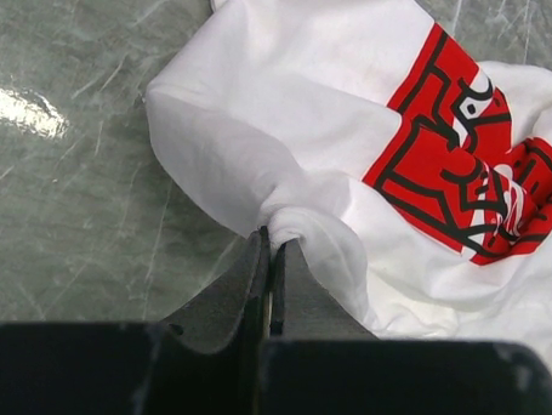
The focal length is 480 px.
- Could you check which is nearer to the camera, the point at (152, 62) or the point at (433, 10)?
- The point at (152, 62)
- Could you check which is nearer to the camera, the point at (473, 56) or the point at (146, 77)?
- The point at (146, 77)
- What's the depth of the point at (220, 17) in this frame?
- 272 mm
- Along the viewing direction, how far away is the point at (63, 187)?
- 267 mm
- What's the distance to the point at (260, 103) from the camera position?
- 295 mm
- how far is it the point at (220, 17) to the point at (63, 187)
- 131 mm
